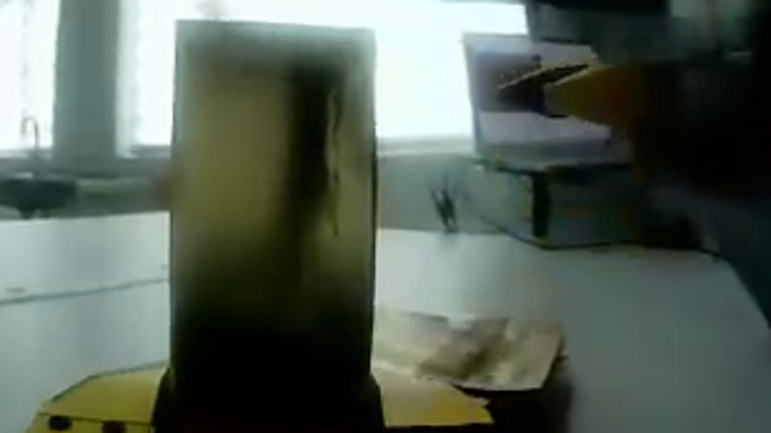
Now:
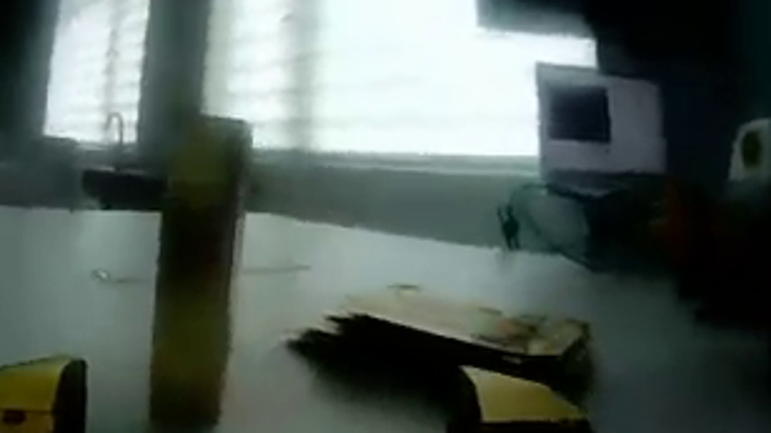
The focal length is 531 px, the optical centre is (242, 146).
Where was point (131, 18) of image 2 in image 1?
[43, 18]
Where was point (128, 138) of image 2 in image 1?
[45, 143]
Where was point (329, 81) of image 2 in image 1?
hidden
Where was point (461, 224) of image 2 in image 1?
[394, 208]
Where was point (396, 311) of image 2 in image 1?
hidden
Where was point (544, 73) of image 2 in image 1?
[472, 44]
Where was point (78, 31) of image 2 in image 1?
out of view
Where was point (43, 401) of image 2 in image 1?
on the gripper
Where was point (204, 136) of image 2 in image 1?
moved
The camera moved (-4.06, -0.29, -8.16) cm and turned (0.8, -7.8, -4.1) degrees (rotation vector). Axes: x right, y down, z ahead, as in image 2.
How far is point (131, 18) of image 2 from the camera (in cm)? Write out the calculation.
Match in image 1: (43, 18)
Lens distortion: too large to triangulate
Depth by eye ≈ 324.7 cm
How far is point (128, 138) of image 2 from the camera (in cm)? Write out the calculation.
Match in image 1: (45, 143)
Lens distortion: too large to triangulate
Depth by eye ≈ 306.6 cm
